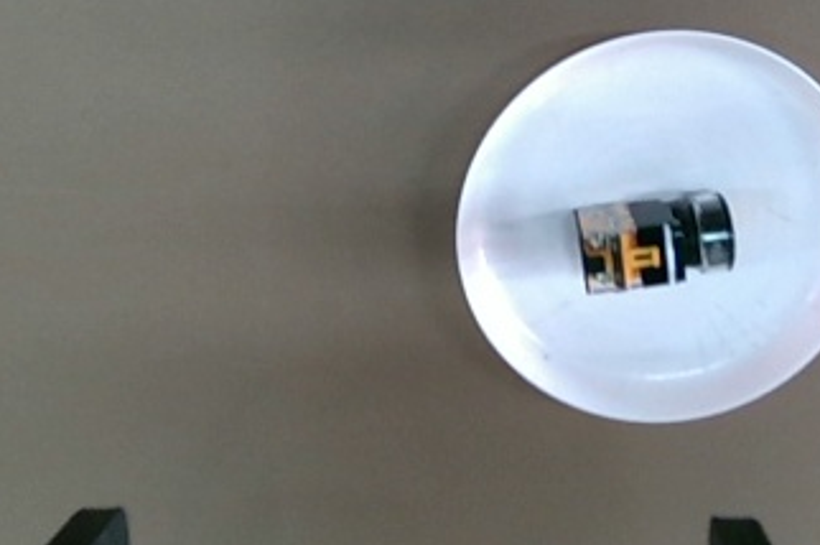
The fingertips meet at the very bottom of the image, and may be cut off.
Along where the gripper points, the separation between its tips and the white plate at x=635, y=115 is 28.1 centimetres.
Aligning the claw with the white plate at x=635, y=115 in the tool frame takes 7.7 centimetres right and 5.7 centimetres up.
